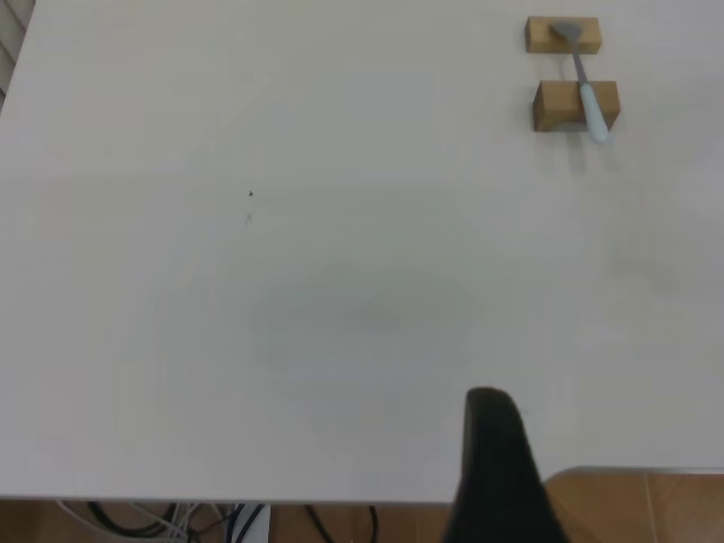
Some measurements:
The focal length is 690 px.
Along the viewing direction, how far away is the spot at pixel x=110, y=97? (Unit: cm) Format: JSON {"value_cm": 57.5}
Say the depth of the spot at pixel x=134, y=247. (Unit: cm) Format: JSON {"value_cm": 51.7}
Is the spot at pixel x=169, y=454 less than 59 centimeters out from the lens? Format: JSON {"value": true}
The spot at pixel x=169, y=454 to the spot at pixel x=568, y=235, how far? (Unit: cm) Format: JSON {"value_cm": 32.2}
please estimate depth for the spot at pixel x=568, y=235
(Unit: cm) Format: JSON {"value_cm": 52.0}
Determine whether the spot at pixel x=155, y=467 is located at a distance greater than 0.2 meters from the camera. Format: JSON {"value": true}
